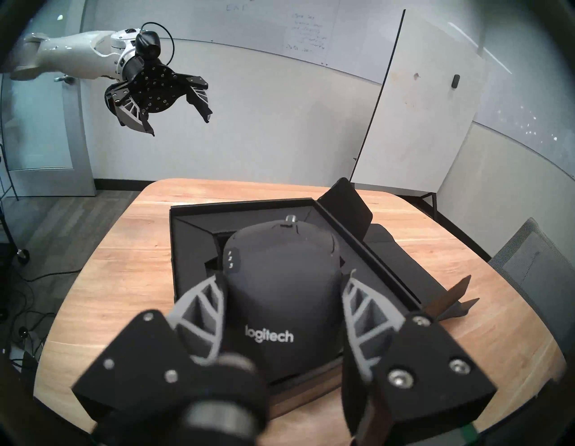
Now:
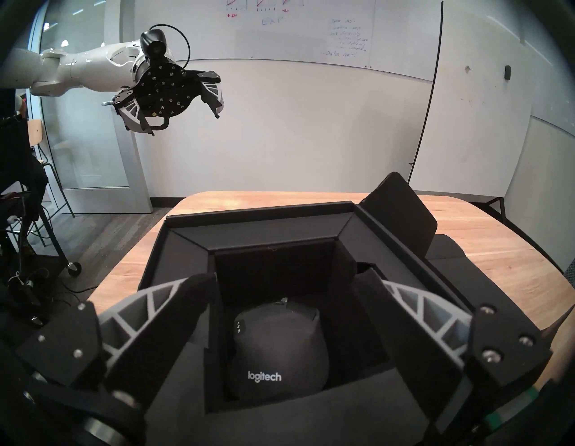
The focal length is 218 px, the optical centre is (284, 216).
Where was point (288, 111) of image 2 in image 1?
[244, 99]
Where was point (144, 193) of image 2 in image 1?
[88, 175]
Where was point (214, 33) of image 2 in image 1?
[177, 14]
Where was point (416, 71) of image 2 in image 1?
[368, 73]
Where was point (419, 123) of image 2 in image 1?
[365, 122]
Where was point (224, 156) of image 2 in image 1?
[175, 139]
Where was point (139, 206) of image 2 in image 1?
[83, 189]
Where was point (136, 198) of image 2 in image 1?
[79, 180]
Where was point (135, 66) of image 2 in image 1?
[122, 60]
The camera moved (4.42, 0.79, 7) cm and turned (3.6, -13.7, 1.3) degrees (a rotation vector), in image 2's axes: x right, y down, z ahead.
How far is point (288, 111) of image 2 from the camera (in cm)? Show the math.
Same point in image 1: (244, 99)
Lens distortion: small
Without the rotation = (244, 99) rotated by (-3.6, 13.7, -1.3) degrees = (295, 118)
Shift in x = 295 - 288 = 7 px, too small to triangulate
Depth ≈ 166.7 cm
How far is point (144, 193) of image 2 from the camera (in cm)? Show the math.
Same point in image 1: (88, 175)
Lens distortion: too large to triangulate
Depth ≈ 181.2 cm
